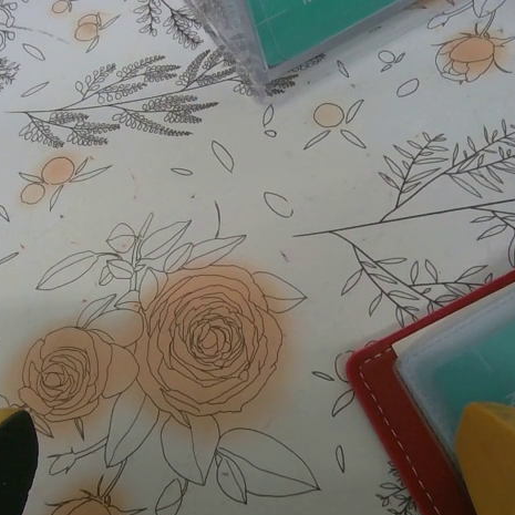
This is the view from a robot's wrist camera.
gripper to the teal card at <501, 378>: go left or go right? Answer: Right.
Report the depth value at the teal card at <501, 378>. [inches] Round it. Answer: 4 inches.
